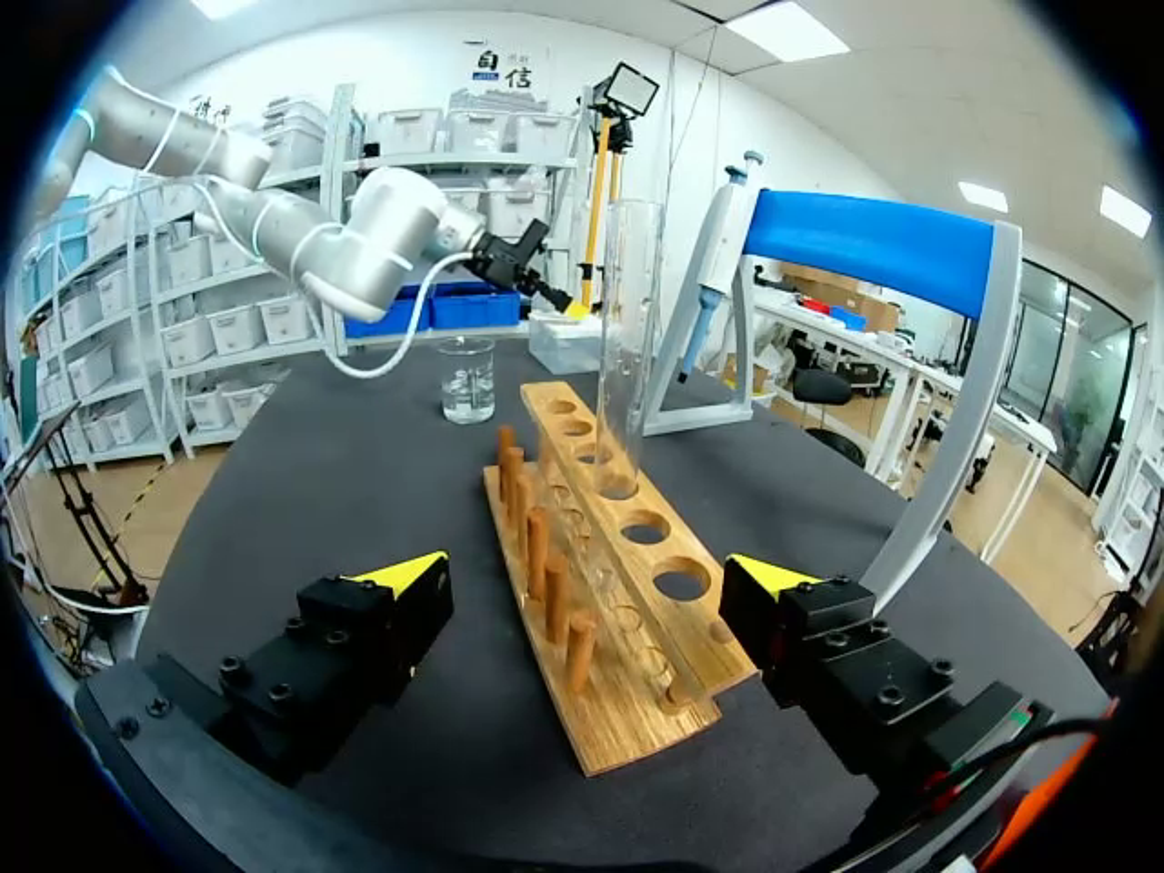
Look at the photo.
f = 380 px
**Question:** The test tube at (637, 219) less wide than 0.03 meters?
**Answer:** yes

